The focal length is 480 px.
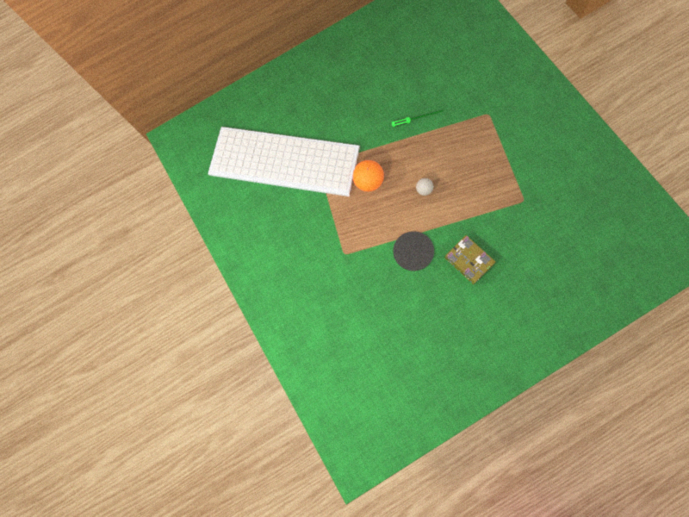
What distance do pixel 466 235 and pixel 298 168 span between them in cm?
43.0

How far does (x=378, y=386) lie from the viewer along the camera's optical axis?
1041 millimetres

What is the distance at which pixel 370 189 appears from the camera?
111.3cm

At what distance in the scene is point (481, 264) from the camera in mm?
1057

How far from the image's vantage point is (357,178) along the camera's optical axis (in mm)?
1104

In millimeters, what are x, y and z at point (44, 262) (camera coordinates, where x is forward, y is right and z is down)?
(2208, -1375, 18)

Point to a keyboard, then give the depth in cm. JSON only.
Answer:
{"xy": [285, 161], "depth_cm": 117.6}

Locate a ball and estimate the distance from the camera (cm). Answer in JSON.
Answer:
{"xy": [425, 186], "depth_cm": 110.1}

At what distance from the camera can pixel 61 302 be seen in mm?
2151

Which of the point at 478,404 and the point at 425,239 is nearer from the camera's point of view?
the point at 478,404

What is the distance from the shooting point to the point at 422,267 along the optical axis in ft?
3.58

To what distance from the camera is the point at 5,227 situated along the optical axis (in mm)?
2274

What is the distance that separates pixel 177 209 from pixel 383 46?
1331mm

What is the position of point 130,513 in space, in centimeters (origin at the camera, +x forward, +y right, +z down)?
(190.1, -84.4, 100.7)

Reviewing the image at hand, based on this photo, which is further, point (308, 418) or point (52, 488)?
point (52, 488)

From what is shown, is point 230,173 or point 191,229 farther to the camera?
point 191,229

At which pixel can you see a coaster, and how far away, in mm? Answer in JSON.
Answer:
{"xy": [413, 251], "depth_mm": 1102}

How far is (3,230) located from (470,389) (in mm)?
2288

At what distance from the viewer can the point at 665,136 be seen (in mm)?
2062

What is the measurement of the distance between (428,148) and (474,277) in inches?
13.32

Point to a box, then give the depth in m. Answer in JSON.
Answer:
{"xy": [469, 259], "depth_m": 1.061}
